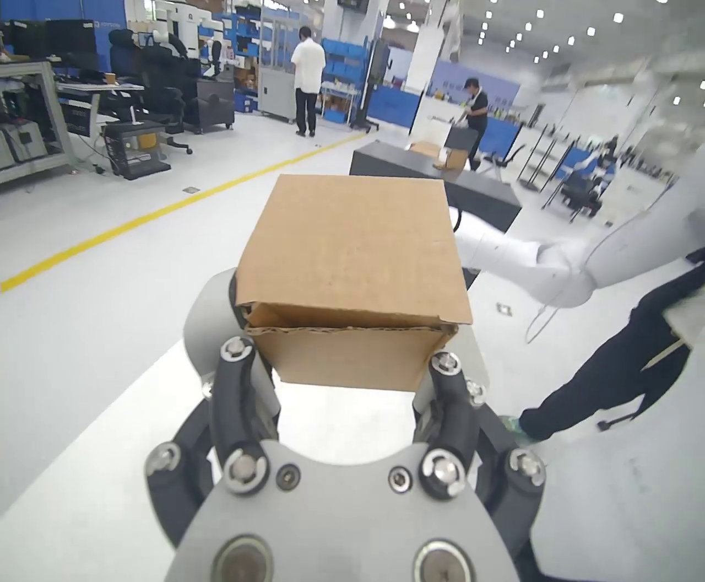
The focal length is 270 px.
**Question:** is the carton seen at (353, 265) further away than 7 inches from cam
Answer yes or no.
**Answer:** no

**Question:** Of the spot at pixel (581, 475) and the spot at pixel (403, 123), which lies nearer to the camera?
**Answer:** the spot at pixel (581, 475)

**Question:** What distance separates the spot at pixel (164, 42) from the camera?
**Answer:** around 115.5 inches

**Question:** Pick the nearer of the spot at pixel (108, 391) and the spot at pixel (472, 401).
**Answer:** the spot at pixel (472, 401)

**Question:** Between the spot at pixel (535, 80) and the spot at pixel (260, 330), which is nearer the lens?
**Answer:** the spot at pixel (260, 330)

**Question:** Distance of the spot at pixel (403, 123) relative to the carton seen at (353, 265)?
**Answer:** around 313.9 inches

